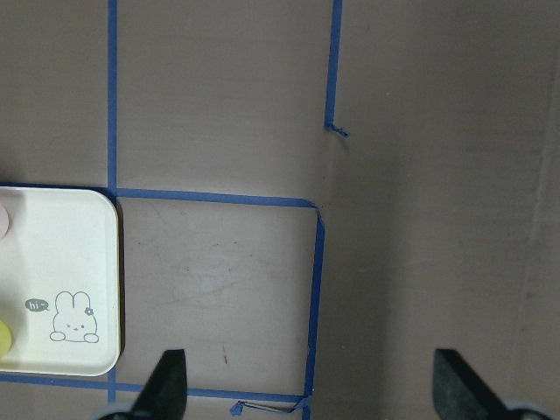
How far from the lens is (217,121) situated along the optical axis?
449 mm

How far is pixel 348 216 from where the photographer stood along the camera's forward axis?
46.0 cm

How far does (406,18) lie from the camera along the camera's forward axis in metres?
0.429

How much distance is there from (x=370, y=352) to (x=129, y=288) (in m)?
0.295

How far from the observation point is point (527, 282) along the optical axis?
46.5 cm

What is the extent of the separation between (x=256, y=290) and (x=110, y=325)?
0.180 m

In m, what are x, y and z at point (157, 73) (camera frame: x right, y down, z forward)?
(-0.137, -0.151, 0.443)

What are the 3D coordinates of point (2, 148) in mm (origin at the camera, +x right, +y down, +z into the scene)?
(-318, -72, 460)

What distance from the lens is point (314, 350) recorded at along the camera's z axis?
48.3 cm

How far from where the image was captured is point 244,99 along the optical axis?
0.445 m

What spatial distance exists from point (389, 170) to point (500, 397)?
308mm

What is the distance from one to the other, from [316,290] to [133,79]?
31.4 cm

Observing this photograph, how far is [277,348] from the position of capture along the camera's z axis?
1.589ft

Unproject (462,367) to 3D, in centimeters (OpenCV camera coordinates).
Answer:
(5.7, 5.0, 12.9)

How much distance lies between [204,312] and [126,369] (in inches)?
4.81

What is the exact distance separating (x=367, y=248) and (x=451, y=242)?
0.095 m

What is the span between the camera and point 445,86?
0.437 metres

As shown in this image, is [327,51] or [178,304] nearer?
[327,51]

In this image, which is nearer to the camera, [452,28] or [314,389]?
[452,28]

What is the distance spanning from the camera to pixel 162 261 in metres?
0.473

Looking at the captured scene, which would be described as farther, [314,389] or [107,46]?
[314,389]
